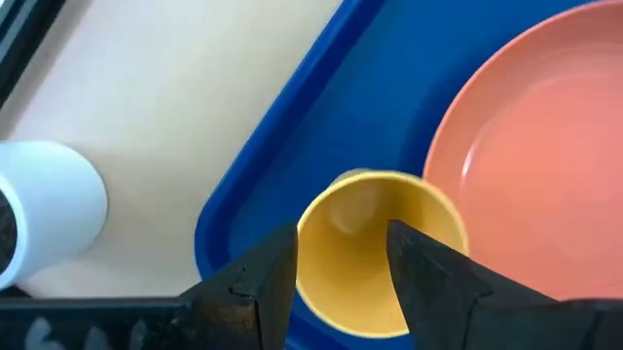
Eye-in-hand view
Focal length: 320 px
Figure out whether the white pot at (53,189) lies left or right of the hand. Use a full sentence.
From the hand's current position, the white pot is to the left.
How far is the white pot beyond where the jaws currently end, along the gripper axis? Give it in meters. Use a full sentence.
Looking down the gripper's axis, the fingertips are behind the white pot by 0.111 m.
